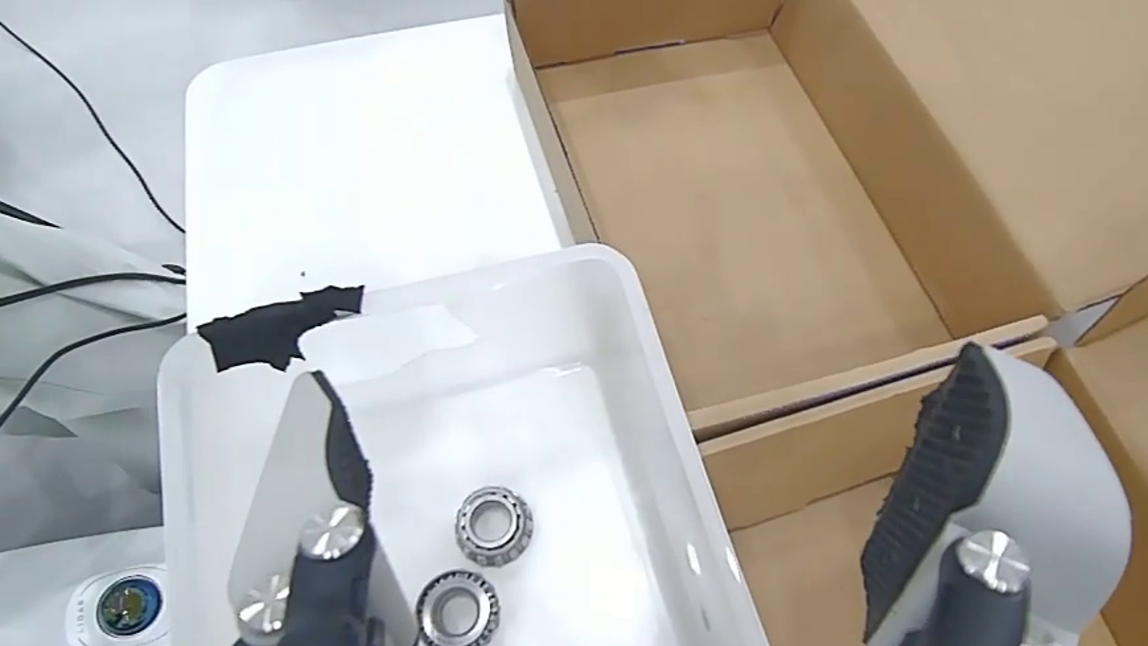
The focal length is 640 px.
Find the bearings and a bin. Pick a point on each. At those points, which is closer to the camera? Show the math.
Bearings: pixel (497, 521), depth ≈ 31.1 cm
Bin: pixel (659, 370), depth ≈ 25.7 cm
Comparison: 25.7 < 31.1
Closer: bin
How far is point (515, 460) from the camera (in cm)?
33.2
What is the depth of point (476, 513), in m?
0.31
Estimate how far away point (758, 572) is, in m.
0.31
